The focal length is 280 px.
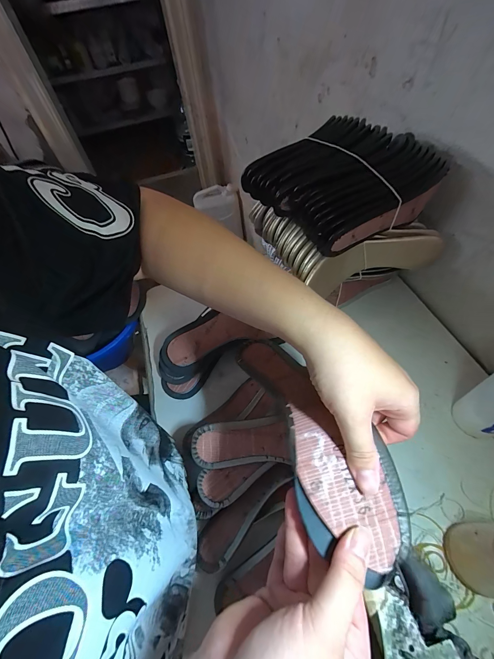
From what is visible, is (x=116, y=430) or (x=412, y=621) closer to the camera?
(x=412, y=621)

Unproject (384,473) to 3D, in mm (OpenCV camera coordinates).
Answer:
(103, 109, 210)

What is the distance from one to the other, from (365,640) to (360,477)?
0.285ft

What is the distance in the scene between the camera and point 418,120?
425mm

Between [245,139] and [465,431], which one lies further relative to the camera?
[245,139]

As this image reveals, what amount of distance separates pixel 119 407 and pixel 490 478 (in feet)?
1.51

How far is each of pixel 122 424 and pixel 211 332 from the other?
224 mm

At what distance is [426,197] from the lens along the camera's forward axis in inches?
13.72

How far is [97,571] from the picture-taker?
0.17 metres

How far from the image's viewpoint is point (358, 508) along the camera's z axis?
19.6 cm

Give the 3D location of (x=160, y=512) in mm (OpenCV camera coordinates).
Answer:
(-85, 179, 271)

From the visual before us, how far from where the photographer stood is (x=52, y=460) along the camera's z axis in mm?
176

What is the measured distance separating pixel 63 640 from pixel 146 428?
0.17 metres

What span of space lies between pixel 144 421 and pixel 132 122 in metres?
2.55

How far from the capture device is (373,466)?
0.20 meters

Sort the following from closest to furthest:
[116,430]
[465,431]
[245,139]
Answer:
1. [116,430]
2. [465,431]
3. [245,139]

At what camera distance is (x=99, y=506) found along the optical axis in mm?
209

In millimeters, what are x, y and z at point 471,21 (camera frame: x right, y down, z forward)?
(251, -343, 317)

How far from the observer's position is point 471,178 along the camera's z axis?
368 mm

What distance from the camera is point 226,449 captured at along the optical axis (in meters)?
0.34

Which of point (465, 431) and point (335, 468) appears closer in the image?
point (335, 468)

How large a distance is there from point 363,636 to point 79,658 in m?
0.16

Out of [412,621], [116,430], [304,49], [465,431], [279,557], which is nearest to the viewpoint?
[412,621]
